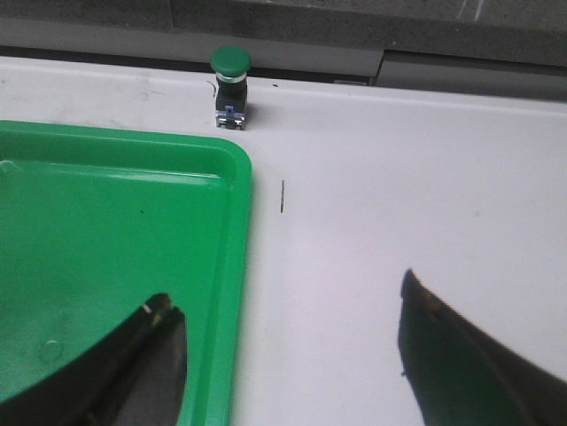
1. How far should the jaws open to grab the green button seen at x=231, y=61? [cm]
3.6 cm
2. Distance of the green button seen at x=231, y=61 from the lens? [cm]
40.2 cm
